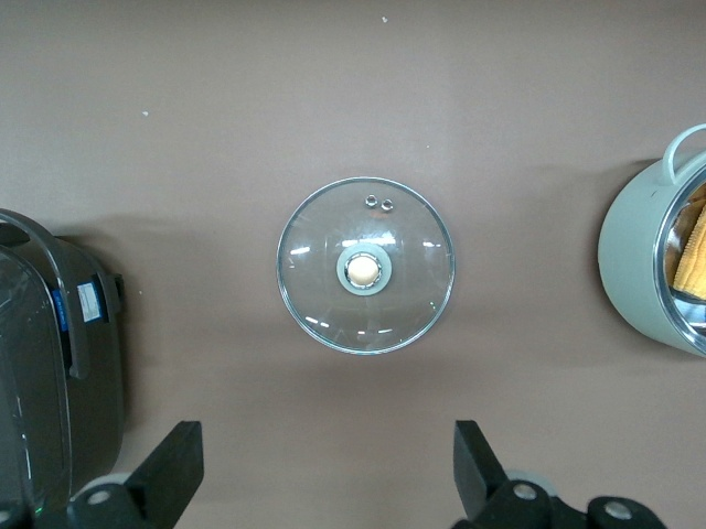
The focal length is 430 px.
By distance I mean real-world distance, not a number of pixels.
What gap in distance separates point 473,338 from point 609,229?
216mm

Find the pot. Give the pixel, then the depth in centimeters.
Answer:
(645, 276), 45.4 centimeters

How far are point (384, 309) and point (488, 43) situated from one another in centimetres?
36.7

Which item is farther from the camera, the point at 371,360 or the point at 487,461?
the point at 371,360

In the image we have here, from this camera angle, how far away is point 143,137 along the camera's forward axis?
0.571m

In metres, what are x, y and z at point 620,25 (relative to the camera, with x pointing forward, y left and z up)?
(0.530, -0.330, 0.305)

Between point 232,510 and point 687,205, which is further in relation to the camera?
point 232,510

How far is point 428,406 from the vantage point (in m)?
0.591

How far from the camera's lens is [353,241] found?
1.868 ft

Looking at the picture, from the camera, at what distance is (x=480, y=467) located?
0.388 feet

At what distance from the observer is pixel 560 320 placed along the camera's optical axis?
1.872 feet

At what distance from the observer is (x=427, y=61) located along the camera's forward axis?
21.45 inches

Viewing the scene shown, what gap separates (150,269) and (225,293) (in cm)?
11.0

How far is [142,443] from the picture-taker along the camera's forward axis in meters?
0.616

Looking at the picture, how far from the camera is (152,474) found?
0.115m

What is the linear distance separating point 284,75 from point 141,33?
19.7cm

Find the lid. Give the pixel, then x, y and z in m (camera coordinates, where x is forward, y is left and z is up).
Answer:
(364, 271), at (0.519, -0.010, -0.003)

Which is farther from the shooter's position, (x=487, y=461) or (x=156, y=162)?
(x=156, y=162)

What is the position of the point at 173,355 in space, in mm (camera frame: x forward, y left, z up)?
(601, 258, -122)
